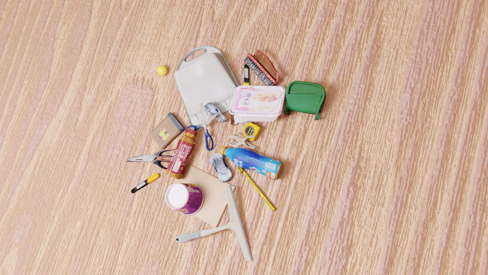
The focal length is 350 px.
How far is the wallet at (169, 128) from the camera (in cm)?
127.4
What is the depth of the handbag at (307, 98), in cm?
114.9
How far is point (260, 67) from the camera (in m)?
1.178
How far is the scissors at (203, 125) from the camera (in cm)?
121.6
